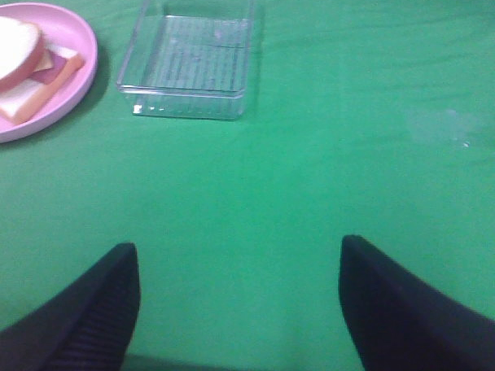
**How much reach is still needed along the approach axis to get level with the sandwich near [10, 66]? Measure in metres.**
0.333

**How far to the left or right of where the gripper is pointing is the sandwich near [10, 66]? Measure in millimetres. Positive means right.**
-224

